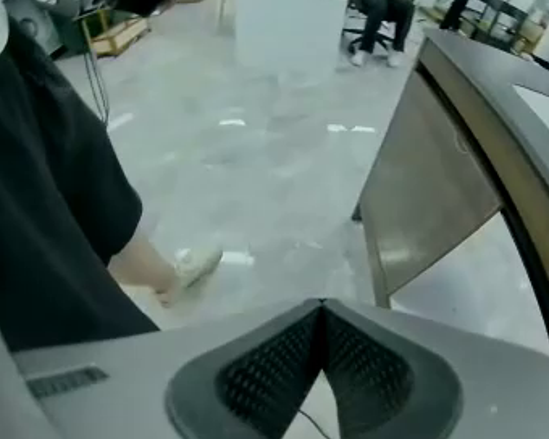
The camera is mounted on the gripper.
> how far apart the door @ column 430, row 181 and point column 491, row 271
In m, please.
0.832m
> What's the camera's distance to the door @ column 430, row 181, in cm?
40.7cm
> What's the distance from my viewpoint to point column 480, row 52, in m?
0.315m
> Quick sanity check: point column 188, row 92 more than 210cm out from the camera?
No
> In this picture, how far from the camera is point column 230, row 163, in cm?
117.5cm
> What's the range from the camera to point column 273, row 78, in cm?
158.8cm
